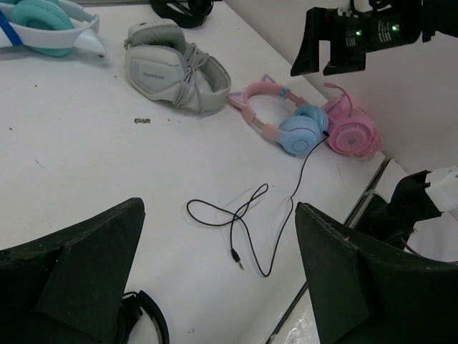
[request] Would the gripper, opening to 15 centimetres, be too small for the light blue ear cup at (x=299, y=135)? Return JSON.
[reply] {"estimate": false}
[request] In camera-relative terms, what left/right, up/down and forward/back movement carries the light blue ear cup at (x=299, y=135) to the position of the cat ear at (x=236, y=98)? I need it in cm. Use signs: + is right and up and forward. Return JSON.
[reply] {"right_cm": -12.4, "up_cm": 9.1, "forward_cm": 6.1}
